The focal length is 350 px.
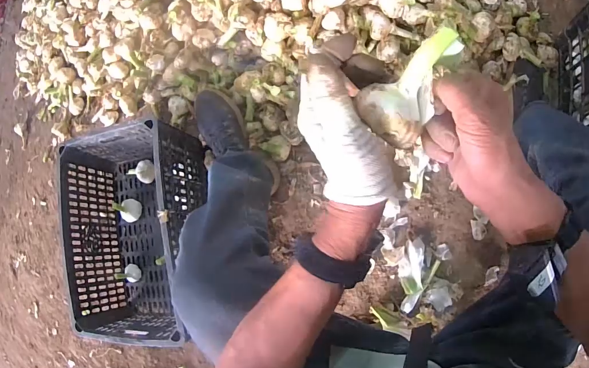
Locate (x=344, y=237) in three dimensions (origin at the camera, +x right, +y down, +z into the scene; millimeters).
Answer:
(39, 44, 278)

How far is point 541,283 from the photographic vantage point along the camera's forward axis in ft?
0.715

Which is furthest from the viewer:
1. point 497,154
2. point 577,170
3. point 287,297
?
point 577,170

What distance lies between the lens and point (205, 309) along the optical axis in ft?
1.091

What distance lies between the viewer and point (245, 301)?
1.103 ft

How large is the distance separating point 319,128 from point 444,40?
117 mm

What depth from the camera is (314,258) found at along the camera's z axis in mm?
287

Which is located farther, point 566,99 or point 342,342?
point 566,99

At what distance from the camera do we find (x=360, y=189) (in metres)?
0.260

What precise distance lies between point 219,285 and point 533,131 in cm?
56.3

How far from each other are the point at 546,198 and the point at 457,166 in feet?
0.270

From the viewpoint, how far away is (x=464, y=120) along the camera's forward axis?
237mm

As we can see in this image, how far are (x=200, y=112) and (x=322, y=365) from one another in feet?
1.884

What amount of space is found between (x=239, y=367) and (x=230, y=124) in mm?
524

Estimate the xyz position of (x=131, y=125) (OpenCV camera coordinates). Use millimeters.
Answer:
(-329, -110, 647)

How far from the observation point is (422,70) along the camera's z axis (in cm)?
24.7

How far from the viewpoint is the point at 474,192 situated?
0.861ft

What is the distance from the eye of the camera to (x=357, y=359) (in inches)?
16.73

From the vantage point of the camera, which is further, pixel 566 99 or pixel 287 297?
pixel 566 99

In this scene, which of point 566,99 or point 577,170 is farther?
point 566,99

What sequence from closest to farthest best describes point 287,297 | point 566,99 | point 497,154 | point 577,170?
point 497,154
point 287,297
point 577,170
point 566,99

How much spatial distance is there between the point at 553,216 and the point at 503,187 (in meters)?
0.059

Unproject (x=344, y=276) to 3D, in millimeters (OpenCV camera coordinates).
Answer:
(41, 78, 287)
